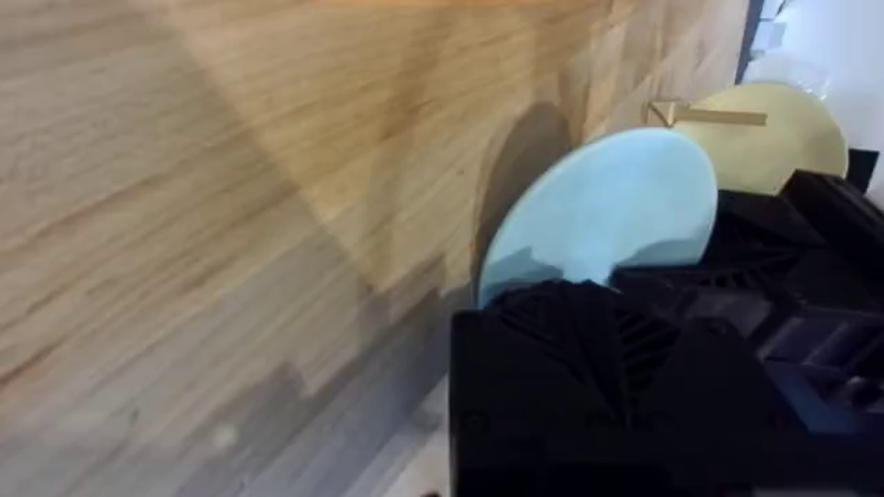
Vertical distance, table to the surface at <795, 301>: 100 mm
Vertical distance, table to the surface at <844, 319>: 116 mm
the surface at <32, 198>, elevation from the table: 0 mm
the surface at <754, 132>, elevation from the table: 65 mm
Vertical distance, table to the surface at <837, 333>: 115 mm
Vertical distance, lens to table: 84 mm
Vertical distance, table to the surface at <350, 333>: 0 mm
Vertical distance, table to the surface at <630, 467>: 75 mm
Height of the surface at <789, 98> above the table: 80 mm
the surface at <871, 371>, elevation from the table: 131 mm
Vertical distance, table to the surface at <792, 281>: 98 mm
